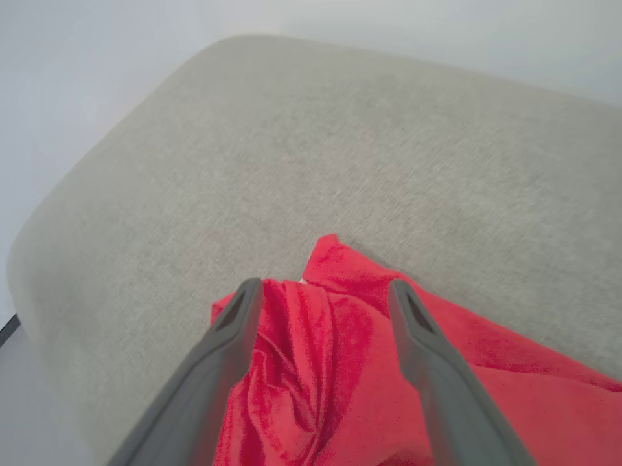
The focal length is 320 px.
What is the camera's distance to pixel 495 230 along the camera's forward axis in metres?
0.207

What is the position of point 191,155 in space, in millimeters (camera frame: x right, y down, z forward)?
(-127, -83, 342)

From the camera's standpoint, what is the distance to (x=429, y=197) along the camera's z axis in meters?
0.234

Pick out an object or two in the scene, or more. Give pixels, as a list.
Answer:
- garment (522, 402)

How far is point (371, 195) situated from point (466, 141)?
89 mm

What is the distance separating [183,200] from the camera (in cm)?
31.4

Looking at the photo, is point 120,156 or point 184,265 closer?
point 184,265

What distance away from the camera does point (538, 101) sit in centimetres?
25.6

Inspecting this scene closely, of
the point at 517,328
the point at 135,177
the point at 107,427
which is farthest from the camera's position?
the point at 135,177

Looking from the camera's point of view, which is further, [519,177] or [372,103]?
[372,103]

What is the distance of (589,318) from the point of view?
0.168m

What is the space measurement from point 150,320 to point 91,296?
90 millimetres

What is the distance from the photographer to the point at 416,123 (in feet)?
0.906

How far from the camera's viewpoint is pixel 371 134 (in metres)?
0.283

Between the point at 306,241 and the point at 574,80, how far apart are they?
39.4 centimetres

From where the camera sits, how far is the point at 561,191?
0.209 meters

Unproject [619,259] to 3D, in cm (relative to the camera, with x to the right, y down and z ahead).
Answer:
(18.3, 1.6, 17.8)

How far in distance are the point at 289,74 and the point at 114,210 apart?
0.247 meters
